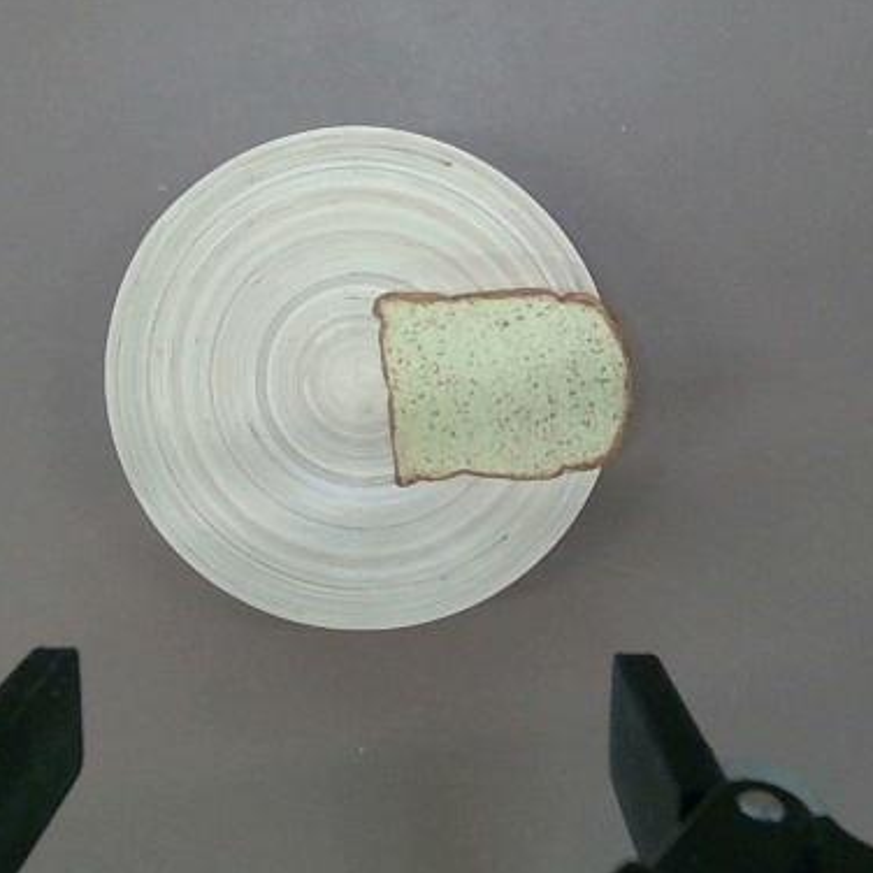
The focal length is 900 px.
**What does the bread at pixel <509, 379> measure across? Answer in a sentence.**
The physical width of the bread at pixel <509, 379> comes out to 13.7 cm.

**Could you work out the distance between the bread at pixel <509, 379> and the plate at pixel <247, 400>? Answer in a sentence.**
The estimated distance from the plate at pixel <247, 400> to the bread at pixel <509, 379> is 16.2 cm.

